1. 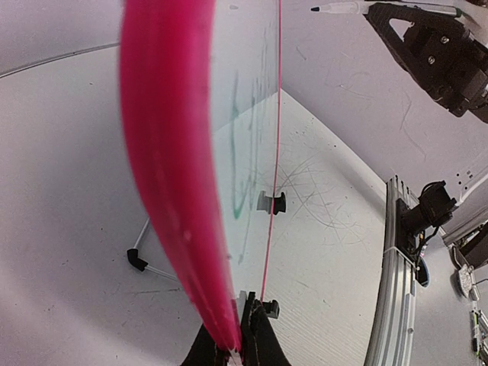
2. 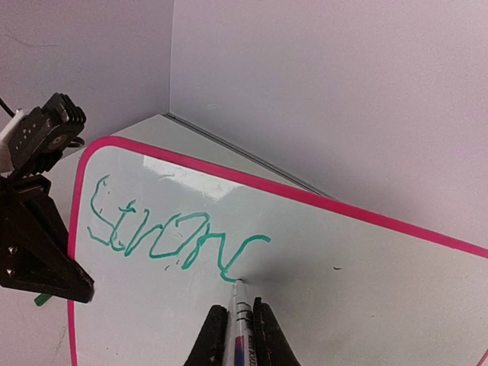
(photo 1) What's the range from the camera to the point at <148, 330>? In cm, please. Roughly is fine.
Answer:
21
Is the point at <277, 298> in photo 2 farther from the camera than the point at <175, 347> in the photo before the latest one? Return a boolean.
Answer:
false
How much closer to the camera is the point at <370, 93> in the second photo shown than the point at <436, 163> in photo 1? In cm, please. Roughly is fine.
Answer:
18
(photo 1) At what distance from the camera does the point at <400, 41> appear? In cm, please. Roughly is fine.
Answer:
15
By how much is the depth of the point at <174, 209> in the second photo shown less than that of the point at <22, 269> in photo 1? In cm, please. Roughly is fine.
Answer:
3
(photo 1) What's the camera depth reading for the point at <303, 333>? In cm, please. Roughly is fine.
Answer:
28
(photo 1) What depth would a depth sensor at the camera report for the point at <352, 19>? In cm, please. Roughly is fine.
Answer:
54
